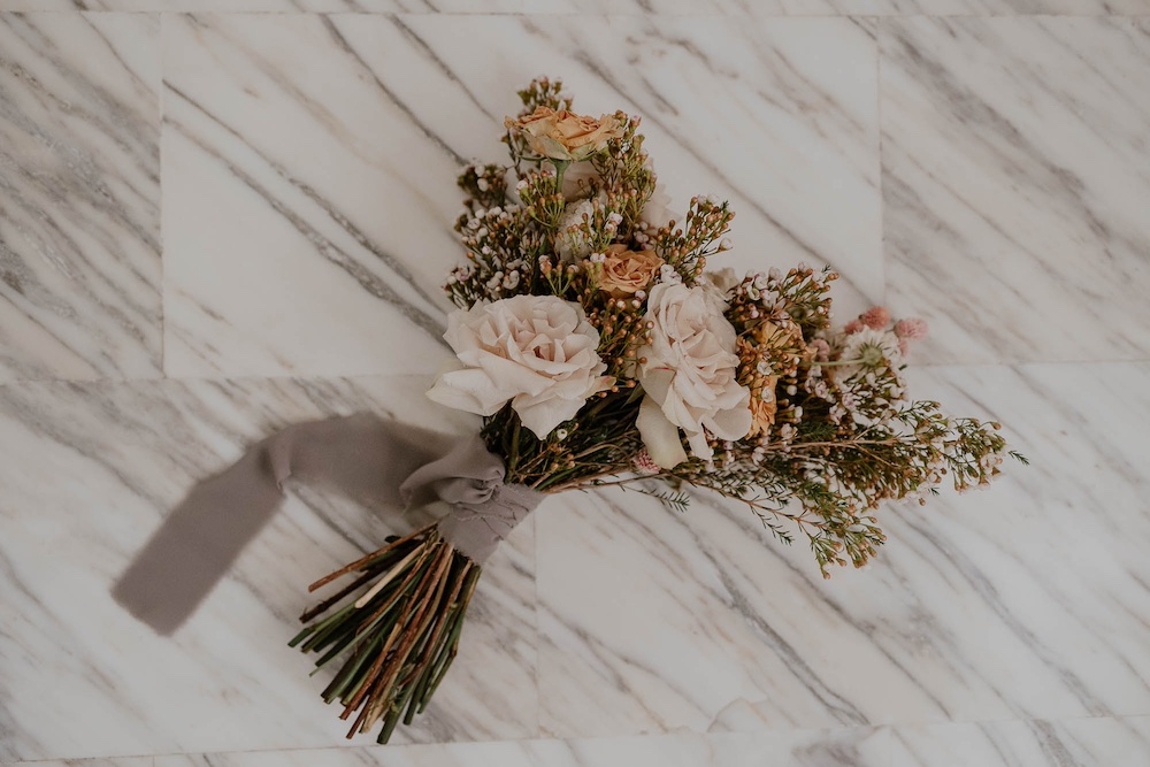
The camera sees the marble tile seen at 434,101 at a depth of 68.4 cm.
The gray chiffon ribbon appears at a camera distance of 66.9 cm.
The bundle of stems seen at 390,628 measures 9.3 cm across.
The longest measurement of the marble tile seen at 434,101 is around 43.6 cm.
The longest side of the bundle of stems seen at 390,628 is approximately 13.1 cm.
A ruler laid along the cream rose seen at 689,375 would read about 8.8 cm.
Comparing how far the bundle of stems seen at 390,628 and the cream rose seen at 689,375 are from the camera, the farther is the bundle of stems.
